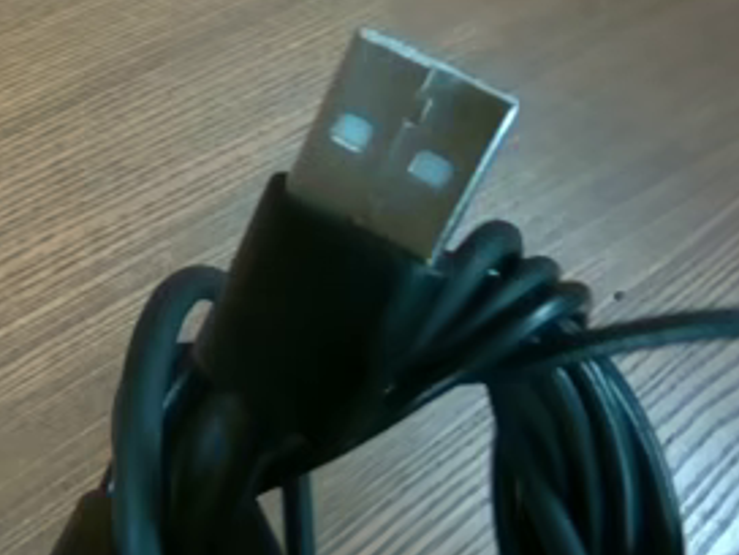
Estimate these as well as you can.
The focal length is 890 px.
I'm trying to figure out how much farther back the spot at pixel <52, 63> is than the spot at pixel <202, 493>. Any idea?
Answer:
205mm.
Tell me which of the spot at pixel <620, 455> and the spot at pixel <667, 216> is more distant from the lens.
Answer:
The spot at pixel <667, 216>.
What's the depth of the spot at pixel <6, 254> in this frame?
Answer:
274mm.
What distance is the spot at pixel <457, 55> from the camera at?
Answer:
387mm.
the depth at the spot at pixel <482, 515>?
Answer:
345mm.
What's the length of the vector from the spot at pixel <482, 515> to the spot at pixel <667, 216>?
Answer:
167mm.
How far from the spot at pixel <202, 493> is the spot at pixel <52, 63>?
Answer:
245mm.
